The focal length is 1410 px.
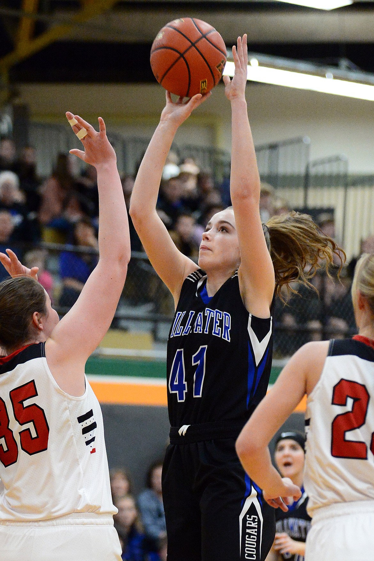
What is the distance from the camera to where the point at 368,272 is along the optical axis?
167 inches

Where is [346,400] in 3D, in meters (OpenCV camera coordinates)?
(0.46, 0.35, 4.09)

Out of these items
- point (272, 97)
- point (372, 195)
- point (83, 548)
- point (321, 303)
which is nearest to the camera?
point (83, 548)

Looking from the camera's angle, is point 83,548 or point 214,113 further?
point 214,113

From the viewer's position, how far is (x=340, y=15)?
27.0 m

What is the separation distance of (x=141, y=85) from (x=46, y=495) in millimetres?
27716

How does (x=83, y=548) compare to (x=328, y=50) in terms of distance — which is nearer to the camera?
(x=83, y=548)

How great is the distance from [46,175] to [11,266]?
22023mm

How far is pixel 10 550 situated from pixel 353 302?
1421 millimetres

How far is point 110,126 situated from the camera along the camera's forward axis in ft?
107

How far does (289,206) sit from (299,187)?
3.26 m

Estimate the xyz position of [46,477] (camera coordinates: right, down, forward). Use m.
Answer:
(-0.48, 0.67, 4.83)

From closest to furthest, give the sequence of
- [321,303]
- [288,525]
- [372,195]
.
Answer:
1. [288,525]
2. [321,303]
3. [372,195]

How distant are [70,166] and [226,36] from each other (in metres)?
5.76

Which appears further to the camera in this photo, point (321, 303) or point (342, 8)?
point (342, 8)

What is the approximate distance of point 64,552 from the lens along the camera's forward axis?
4.65 meters

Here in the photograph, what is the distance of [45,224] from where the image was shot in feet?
69.5

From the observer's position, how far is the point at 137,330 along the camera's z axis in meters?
17.2

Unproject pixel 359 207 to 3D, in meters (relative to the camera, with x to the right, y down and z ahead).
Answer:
(3.37, -1.43, 27.55)

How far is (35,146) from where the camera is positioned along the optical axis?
97.6 feet

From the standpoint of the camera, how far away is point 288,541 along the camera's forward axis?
366 inches

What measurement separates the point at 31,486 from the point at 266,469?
942 mm

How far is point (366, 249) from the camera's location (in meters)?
19.2
